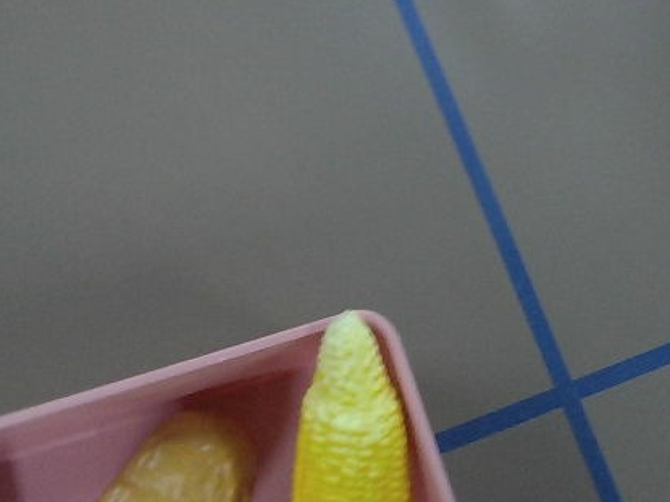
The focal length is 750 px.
what depth is the point at <552, 415> at
Somewhere near 370 millimeters.
what depth is the point at <36, 39> at
Somewhere near 395 millimeters.
what depth is the point at <515, 68> at
Somewhere near 404 millimeters.
what depth is the point at <436, 173> at
Somewhere near 391 millimeters.
what depth is the point at <126, 167> at
Somewhere near 384 millimeters.
what depth is the point at <580, 162> at
Somewhere near 395 millimeters.
Determine the distance from the point at <36, 39> to the point at <580, 162>.
That's roughly 293 millimeters.
